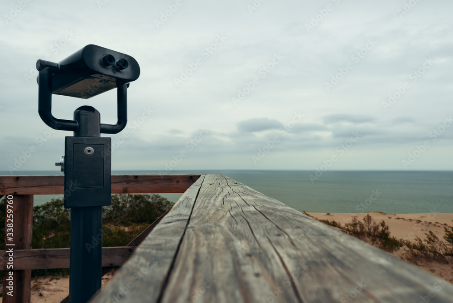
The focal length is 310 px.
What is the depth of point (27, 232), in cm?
145.1
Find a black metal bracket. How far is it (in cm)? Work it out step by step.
Pixel: (73, 124)
Opposite edges: (39, 90), (127, 122)
Size in the image = √((127 − 39)² + (122 − 90)²) = 94 px
Real size ≈ 35.0 cm
Depth = focal length × real size ÷ size in the image = 310 × 35.0 ÷ 94 = 115.4 cm
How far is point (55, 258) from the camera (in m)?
1.425
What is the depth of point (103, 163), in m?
1.170
